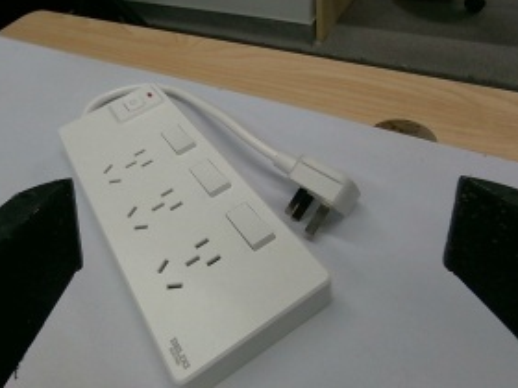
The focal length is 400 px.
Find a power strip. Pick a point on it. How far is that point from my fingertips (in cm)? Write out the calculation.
Where the fingertips would meet: pixel (258, 189), depth: about 11.2 cm
Power strip: pixel (226, 278), depth: about 19.7 cm
Forward = object depth - fingertip depth = 19.7 - 11.2 = 8.5 cm
Right of the fingertips: about -0.9 cm
Down from the fingertips: about 4.8 cm
Total distance = sqrt(forward^2 + right^2 + down^2) = sqrt(8.5^2 + (-0.9)^2 + 4.8^2) = 9.8 cm
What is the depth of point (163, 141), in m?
0.273
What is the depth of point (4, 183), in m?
0.311
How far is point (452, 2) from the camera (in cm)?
152.6
